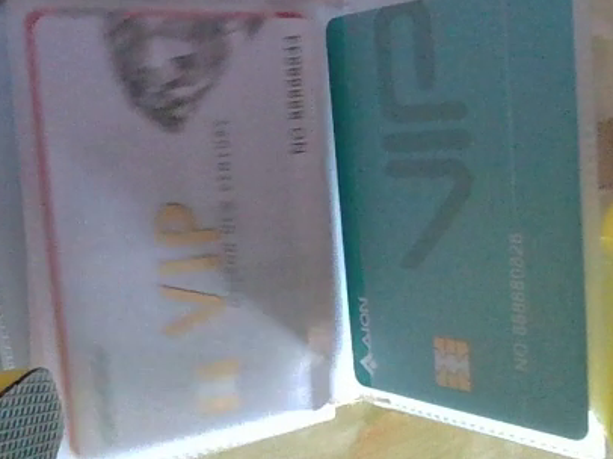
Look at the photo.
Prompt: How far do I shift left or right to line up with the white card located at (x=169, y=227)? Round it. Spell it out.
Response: left by four centimetres

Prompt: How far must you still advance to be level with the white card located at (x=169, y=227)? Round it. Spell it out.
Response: three centimetres

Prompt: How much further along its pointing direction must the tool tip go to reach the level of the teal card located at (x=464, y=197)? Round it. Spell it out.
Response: three centimetres

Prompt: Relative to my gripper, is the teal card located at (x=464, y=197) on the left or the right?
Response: right

